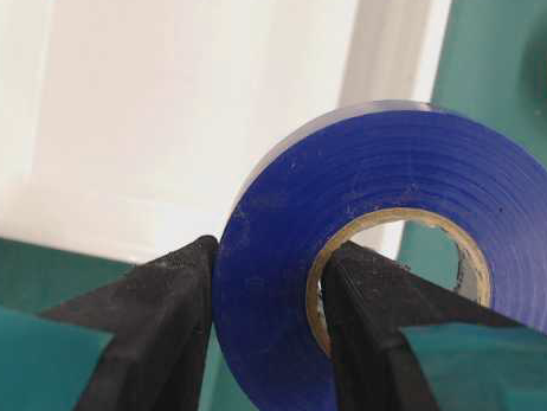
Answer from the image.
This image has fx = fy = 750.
Query: From the camera, how far is pixel (399, 38)? Report lengths in mm. Leave out the unit.
Result: 377
Query: Pixel (476, 37) and pixel (8, 108): distance? Report lengths in mm. Leave out the unit.
Result: 244
Query: What's the z-distance of pixel (339, 194) from the camera? Report lengths in mm. Leave out the unit.
Result: 140
Query: What's the distance between pixel (339, 194) and pixel (391, 232)? Report lengths in mm. Leave out the unit.
Result: 230
Query: What is the distance between the camera and pixel (31, 52)? Report lengths in mm. Leave out the unit.
Result: 393
Query: What's the depth to pixel (538, 133)? Report lengths in mm. Leave out the unit.
Result: 397
Query: What's the camera depth reading for pixel (8, 108)? Report lengths in mm. Leave out the unit.
Result: 387
Query: Let me know the depth of pixel (391, 232). Report lengths in mm. Leave out the unit.
Result: 365
